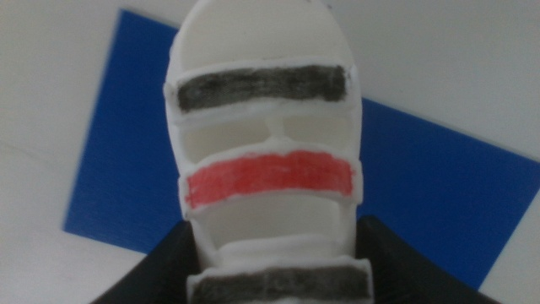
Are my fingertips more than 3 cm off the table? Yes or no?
yes

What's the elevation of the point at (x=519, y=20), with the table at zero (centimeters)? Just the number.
0.0

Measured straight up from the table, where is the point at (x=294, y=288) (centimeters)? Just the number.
9.8

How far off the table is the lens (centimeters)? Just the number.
17.0

